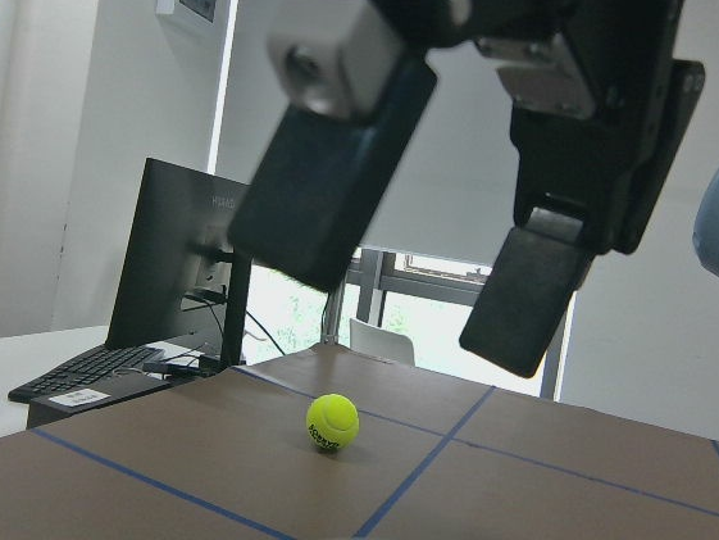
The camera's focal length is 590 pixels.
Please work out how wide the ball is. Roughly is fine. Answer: 65 mm
